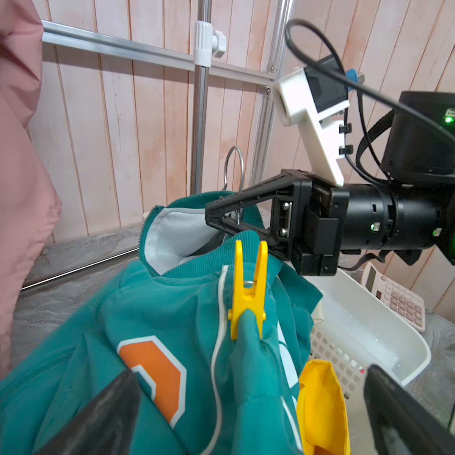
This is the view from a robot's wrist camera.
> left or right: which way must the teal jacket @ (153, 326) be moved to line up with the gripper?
right
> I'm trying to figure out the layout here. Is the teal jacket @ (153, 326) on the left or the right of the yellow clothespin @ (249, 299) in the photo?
left
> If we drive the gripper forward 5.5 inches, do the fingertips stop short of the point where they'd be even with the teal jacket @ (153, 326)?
No
